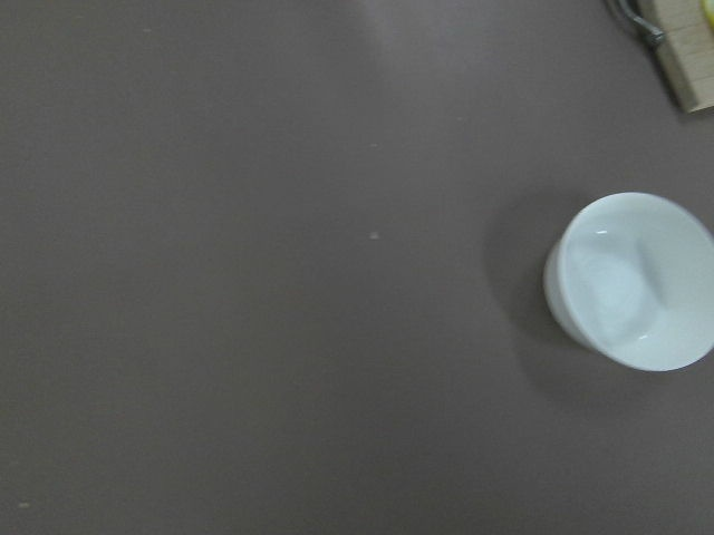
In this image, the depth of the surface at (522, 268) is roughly 390 mm.
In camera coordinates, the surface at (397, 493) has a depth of 348 mm.
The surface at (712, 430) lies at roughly 402 mm from the camera.
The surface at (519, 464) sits 366 mm from the camera.
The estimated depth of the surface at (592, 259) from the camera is 377 mm.
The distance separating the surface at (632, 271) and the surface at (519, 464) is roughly 164 mm.
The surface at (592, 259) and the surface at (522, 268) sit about 49 mm from each other.
